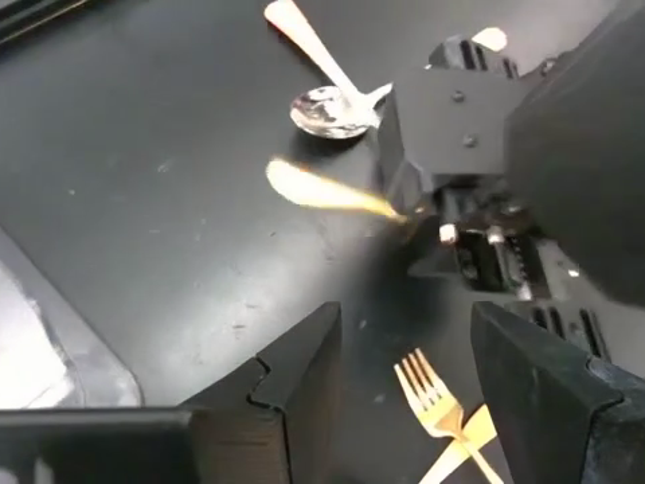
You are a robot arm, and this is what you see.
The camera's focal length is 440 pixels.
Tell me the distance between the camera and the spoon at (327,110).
Approx. 27.5 centimetres.
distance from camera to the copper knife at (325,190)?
Approx. 28.8 centimetres.
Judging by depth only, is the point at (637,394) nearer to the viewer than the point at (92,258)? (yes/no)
Yes.
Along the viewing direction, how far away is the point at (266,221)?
Approx. 27.8 centimetres.
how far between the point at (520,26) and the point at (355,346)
Approx. 30.4 centimetres.
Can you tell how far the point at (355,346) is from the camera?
Approx. 25.9 centimetres.
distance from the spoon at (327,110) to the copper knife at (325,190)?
Approx. 5.0 centimetres.
